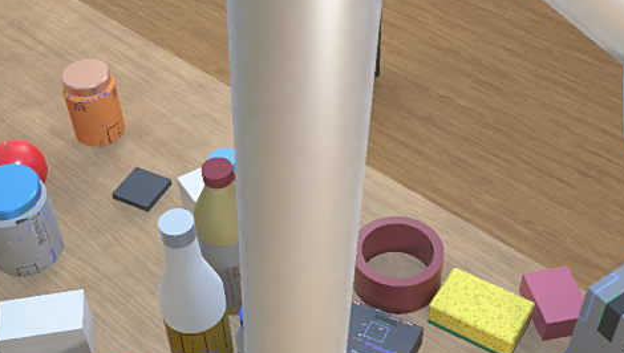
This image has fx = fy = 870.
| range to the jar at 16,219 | 91.2 centimetres. |
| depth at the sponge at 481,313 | 88.4 centimetres. |
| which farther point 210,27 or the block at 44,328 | Point 210,27. |
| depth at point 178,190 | 106.7 centimetres. |
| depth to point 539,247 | 218.9 centimetres. |
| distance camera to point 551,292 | 90.3 centimetres. |
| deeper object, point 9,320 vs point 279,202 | Point 9,320. |
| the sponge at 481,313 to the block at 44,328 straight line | 44.1 centimetres. |
